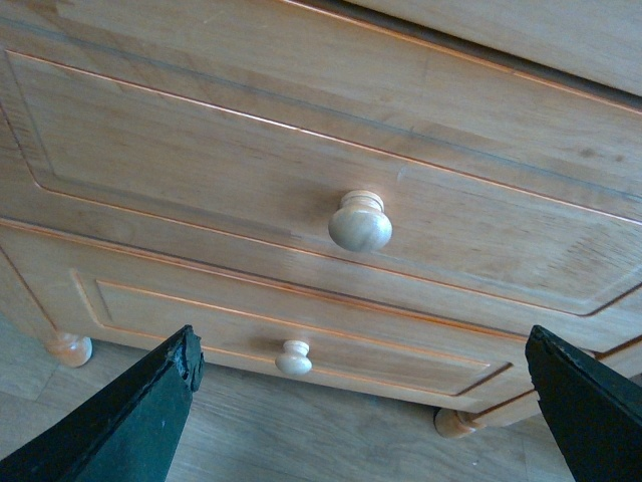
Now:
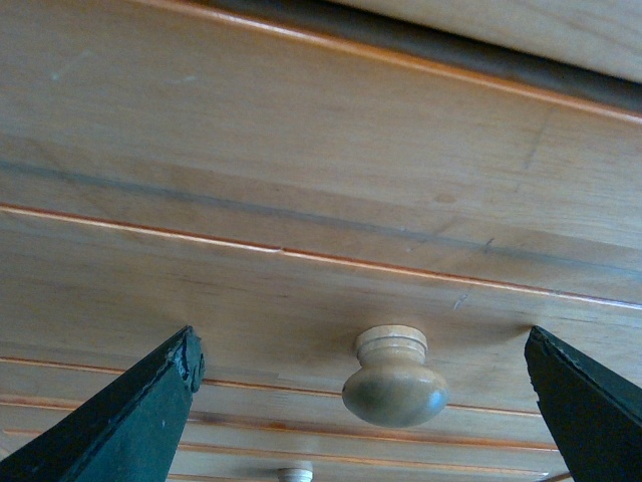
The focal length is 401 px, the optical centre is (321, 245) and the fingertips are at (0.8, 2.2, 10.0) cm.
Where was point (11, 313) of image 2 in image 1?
[137, 167]
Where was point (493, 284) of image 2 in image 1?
[419, 162]
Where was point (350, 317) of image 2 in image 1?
[337, 182]
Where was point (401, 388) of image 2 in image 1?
[361, 215]
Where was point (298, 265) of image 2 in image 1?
[308, 139]
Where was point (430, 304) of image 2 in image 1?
[384, 175]
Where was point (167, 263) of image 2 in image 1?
[236, 133]
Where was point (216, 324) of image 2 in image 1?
[257, 183]
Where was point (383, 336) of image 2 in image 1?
[355, 195]
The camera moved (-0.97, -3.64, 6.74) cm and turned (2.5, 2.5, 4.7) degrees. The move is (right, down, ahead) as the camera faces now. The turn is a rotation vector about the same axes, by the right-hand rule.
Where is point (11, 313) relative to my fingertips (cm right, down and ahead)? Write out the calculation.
In image 1: (137, 167)
Lens distortion: small
Corrected for the turn = (137, 167) rotated by (-2.5, -2.5, -4.7) degrees = (112, 200)
Disparity in y = 200 − 313 = -113 px
Pixels from centre = 200 − 245 = -45 px
Depth = (focal length × move down − pixels from centre × move ahead) / disparity = (401 × (-3.64) − (-45) × 6.74) / (-113) = (-1459.64 − (-303.3)) / (-113) = -1156.34 / (-113) = 10.2 cm
Right of the camera = (x − centre x) × depth / focal length = (11 − 321) × 10.2 / 401 = -7.9 cm
Down from the camera = (y − centre y) × depth / focal length = (313 − 245) × 10.2 / 401 = 1.7 cm
From the fingertips = (right, down, depth) − fingertips = (-7.9, 1.7, 10.2) − (0.8, 2.2, 10.0) = (-8.7, -0.5, 0.2) cm
Would closing now pinch that exact spot? no
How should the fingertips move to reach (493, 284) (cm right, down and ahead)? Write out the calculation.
In image 1: (419, 162)
Lens distortion: small
Corrected for the turn = (419, 162) rotated by (-2.5, -2.5, -4.7) degrees = (394, 174)
Disparity in y = 174 − 284 = -110 px
Pixels from centre = 174 − 245 = -71 px
Depth = (focal length × move down − pixels from centre × move ahead) / disparity = (401 × (-3.64) − (-71) × 6.74) / (-110) = (-1459.64 − (-478.54)) / (-110) = -981.1 / (-110) = 8.9 cm
Right of the camera = (x − centre x) × depth / focal length = (493 − 321) × 8.9 / 401 = 3.8 cm
Down from the camera = (y − centre y) × depth / focal length = (284 − 245) × 8.9 / 401 = 0.9 cm
From the fingertips = (right, down, depth) − fingertips = (3.8, 0.9, 8.9) − (0.8, 2.2, 10.0) = (3.0, -1.3, -1.1) cm
Would closing now pinch that exact spot? no
